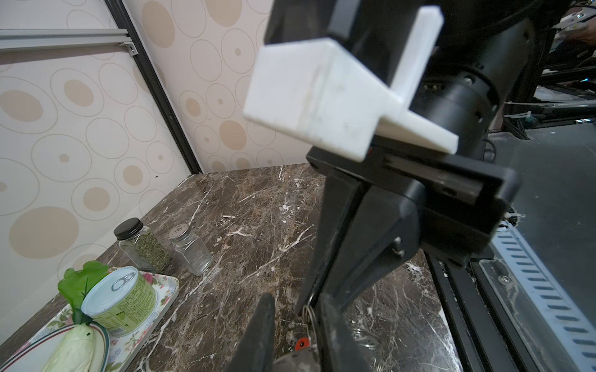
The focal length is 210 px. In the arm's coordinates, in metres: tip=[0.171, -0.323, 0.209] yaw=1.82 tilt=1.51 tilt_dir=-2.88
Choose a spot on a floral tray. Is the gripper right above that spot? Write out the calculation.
Floral tray: at (125, 346)
Going straight down, the gripper lands: below the image
Gap right in the image ≈ -0.297 m
Gap up in the image ≈ 0.100 m
Image right, in the arm's axes = (cos(yaw), sin(yaw)) = (cos(1.82), sin(1.82)) = (-0.247, 0.969)
Image up, in the arm's axes = (-sin(yaw), cos(yaw)) = (-0.969, -0.247)
Move = gap right * image right + gap up * image up = -0.297 * (-0.247, 0.969) + 0.100 * (-0.969, -0.247) = (-0.024, -0.312) m
New position = tip + move = (0.171, -0.323) + (-0.024, -0.312) = (0.147, -0.635) m
Length of the move = sqrt((-0.024)^2 + (-0.312)^2) = 0.313 m
Lined up (within 0.02 m)? 0.313 >= 0.02, so no
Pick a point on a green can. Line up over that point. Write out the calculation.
Green can: at (121, 300)
Going straight down, the gripper lands: below the image
Gap right in the image ≈ -0.286 m
Gap up in the image ≈ 0.130 m
Image right, in the arm's axes = (cos(yaw), sin(yaw)) = (cos(1.82), sin(1.82)) = (-0.247, 0.969)
Image up, in the arm's axes = (-sin(yaw), cos(yaw)) = (-0.969, -0.247)
Move = gap right * image right + gap up * image up = -0.286 * (-0.247, 0.969) + 0.130 * (-0.969, -0.247) = (-0.055, -0.309) m
New position = tip + move = (0.171, -0.323) + (-0.055, -0.309) = (0.116, -0.632) m
Length of the move = sqrt((-0.055)^2 + (-0.309)^2) = 0.314 m
Lined up before the move (within 0.02 m)? 0.314 >= 0.02, so no
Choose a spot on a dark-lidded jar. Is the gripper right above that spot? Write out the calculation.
Dark-lidded jar: at (139, 244)
Going straight down, the gripper lands: below the image
Gap right in the image ≈ -0.314 m
Gap up in the image ≈ 0.226 m
Image right, in the arm's axes = (cos(yaw), sin(yaw)) = (cos(1.82), sin(1.82)) = (-0.247, 0.969)
Image up, in the arm's axes = (-sin(yaw), cos(yaw)) = (-0.969, -0.247)
Move = gap right * image right + gap up * image up = -0.314 * (-0.247, 0.969) + 0.226 * (-0.969, -0.247) = (-0.141, -0.360) m
New position = tip + move = (0.171, -0.323) + (-0.141, -0.360) = (0.030, -0.683) m
Length of the move = sqrt((-0.141)^2 + (-0.360)^2) = 0.387 m
Lined up (within 0.02 m)? 0.387 >= 0.02, so no
